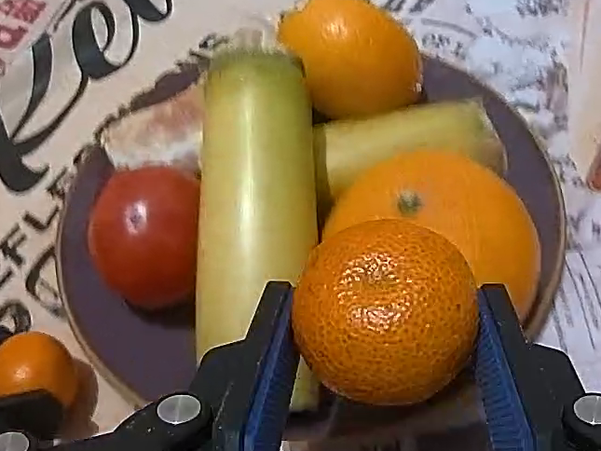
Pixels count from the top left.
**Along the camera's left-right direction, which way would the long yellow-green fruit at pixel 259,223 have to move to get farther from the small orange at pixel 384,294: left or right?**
left

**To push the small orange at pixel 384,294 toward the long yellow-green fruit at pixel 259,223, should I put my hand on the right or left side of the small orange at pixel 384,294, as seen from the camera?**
right

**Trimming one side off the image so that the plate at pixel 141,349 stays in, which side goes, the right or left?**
right

